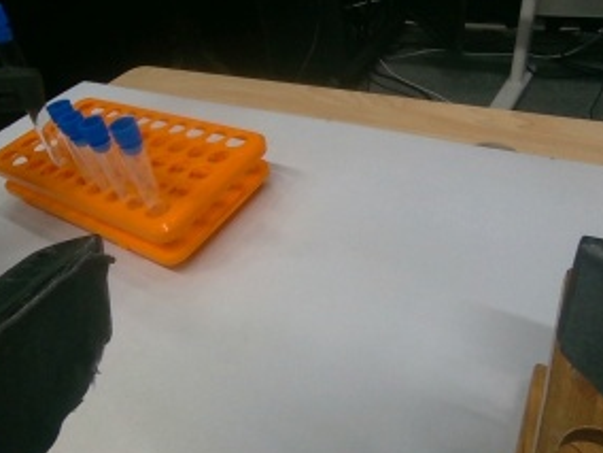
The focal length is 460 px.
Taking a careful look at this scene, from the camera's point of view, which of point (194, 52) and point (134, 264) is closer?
point (134, 264)

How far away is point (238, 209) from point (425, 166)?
157 mm

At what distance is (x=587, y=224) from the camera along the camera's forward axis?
0.311 metres

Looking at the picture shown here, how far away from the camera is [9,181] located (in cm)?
42.0

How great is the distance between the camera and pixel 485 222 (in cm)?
32.6

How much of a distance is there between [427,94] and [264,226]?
1522 mm

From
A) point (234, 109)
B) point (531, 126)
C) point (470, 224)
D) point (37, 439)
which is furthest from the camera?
point (234, 109)

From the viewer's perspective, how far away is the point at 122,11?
56.35 inches

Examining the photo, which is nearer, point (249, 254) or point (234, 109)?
point (249, 254)

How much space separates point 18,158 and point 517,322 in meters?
0.425

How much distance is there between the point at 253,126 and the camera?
47.2 centimetres

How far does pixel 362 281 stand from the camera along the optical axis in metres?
0.304

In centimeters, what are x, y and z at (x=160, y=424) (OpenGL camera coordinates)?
(-7.8, -10.8, -25.0)

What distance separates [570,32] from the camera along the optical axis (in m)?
1.849

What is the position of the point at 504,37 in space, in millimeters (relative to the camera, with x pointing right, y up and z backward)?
(851, 795, -1961)

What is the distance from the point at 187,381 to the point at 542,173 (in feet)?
0.968

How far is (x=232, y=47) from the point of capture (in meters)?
1.623

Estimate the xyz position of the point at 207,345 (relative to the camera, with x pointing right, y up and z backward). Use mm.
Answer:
(-59, -74, -284)

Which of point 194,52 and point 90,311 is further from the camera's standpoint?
point 194,52

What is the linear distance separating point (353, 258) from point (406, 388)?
10.0 centimetres

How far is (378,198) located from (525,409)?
184 millimetres

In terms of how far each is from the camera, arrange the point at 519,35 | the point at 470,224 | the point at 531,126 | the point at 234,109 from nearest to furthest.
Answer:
the point at 470,224 < the point at 531,126 < the point at 234,109 < the point at 519,35

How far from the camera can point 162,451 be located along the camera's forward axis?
23.8 centimetres
